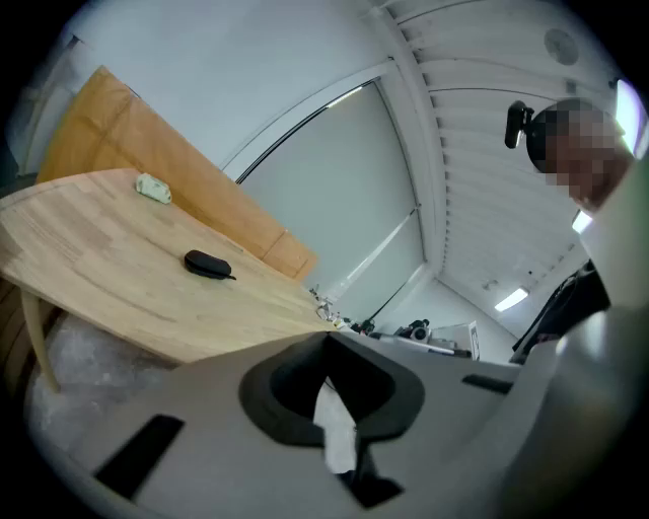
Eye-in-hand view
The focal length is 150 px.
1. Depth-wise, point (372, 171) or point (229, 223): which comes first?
point (229, 223)
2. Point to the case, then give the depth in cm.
(208, 267), 39 centimeters
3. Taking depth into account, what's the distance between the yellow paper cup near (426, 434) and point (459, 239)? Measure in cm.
I can't answer that: there isn't a yellow paper cup in the photo.
